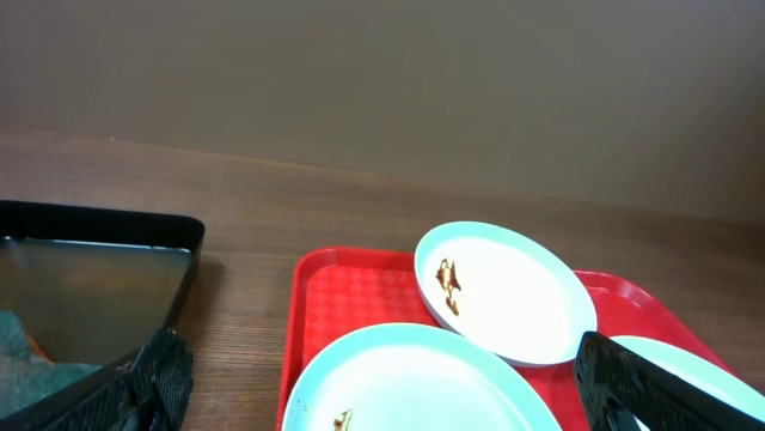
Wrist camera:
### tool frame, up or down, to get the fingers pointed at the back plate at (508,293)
down

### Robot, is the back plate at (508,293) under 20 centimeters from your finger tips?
no

